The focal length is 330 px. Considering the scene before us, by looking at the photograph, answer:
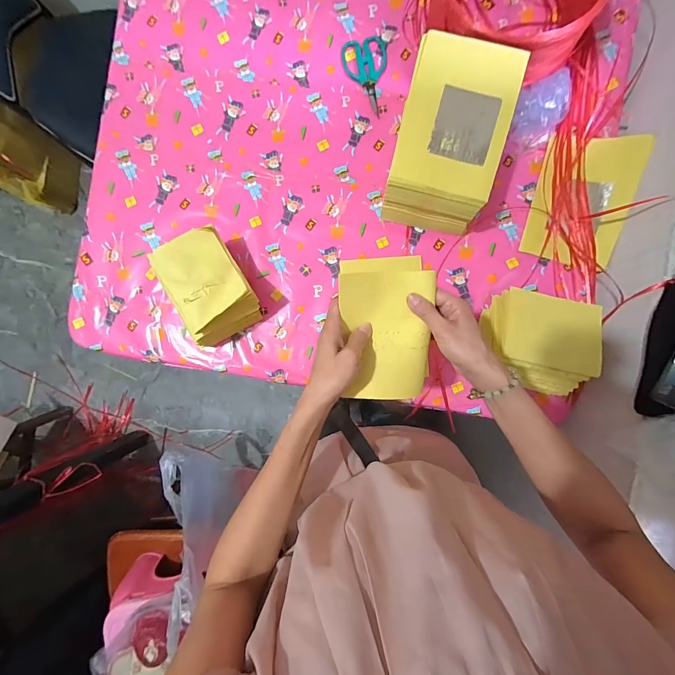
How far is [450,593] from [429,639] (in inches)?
1.09

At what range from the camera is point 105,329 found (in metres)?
0.64

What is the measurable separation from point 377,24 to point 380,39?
32 mm

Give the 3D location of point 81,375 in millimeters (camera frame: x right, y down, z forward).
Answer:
(-1071, 158, 1383)

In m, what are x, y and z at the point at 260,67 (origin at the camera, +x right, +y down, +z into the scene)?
(-0.149, -0.522, 0.642)

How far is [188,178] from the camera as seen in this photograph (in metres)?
0.64

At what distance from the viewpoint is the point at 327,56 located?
638mm

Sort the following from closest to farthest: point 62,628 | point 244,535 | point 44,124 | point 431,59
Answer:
point 244,535
point 431,59
point 62,628
point 44,124

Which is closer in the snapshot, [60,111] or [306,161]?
[306,161]

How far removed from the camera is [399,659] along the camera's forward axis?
0.17 metres

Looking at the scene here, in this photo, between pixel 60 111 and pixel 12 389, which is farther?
pixel 12 389

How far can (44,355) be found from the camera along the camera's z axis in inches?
54.46

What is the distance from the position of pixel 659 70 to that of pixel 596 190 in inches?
8.44

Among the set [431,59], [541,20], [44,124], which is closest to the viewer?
[431,59]

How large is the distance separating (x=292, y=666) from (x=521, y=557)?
162 millimetres

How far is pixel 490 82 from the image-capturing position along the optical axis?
50.0cm

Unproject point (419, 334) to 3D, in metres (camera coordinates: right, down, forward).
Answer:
(0.099, -0.004, 0.399)

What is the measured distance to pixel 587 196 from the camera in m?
0.61

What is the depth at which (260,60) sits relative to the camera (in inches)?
25.25

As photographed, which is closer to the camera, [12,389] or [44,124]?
[44,124]

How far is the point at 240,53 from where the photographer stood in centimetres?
64.3

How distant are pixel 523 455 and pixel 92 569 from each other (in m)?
1.54

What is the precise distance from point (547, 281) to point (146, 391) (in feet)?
4.78
